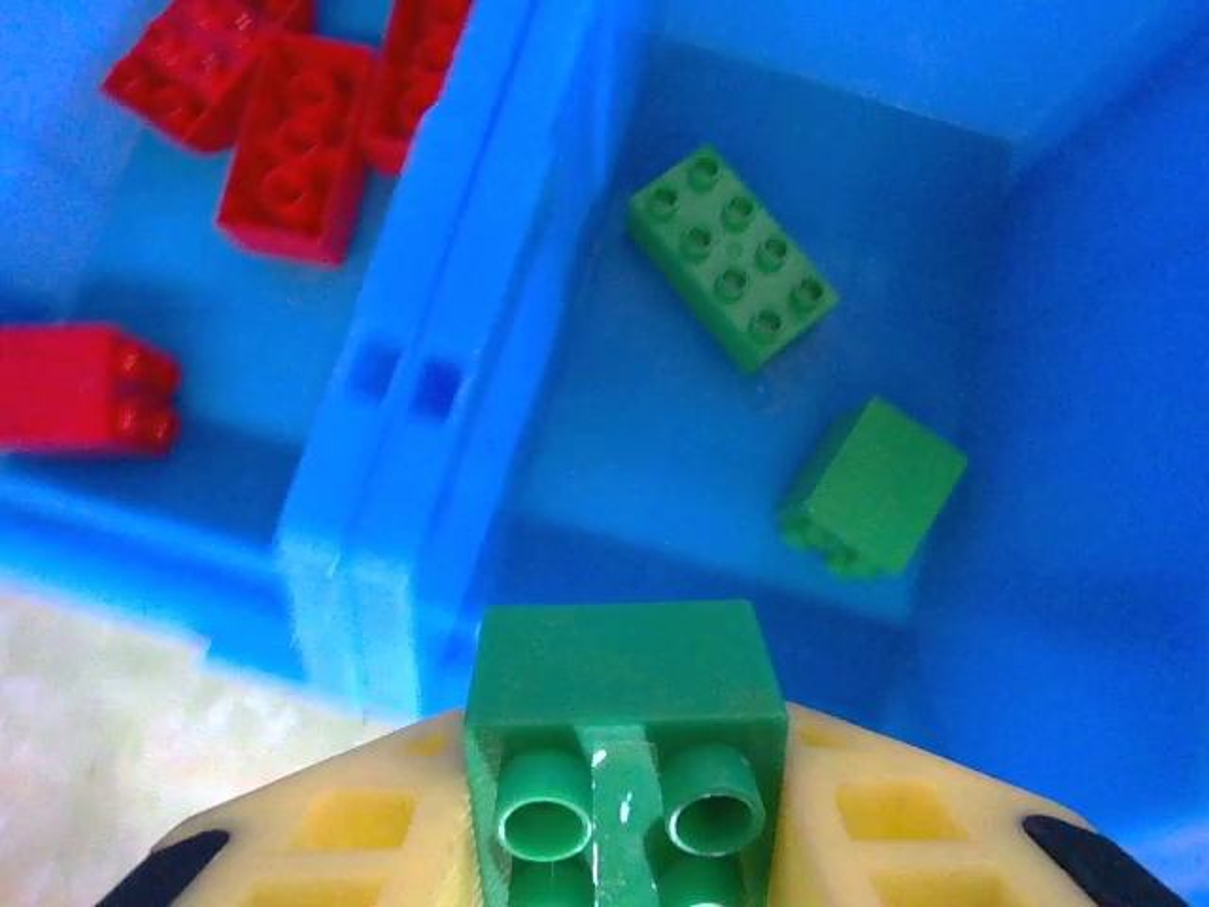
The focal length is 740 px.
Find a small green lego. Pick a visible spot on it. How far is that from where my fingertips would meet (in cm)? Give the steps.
Where the fingertips would meet: at (623, 743), depth ≈ 9.3 cm
Small green lego: at (866, 499), depth ≈ 19.8 cm
Forward = object depth - fingertip depth = 19.8 - 9.3 = 10.5 cm
Right of the fingertips ≈ 6.7 cm
Down from the fingertips ≈ -2.4 cm
Distance = √(forward² + right² + down²) = √(10.5² + 6.7² + (-2.4)²) = 12.7 cm
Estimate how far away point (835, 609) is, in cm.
22.5
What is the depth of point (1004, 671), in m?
0.176
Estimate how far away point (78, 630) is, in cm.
21.7
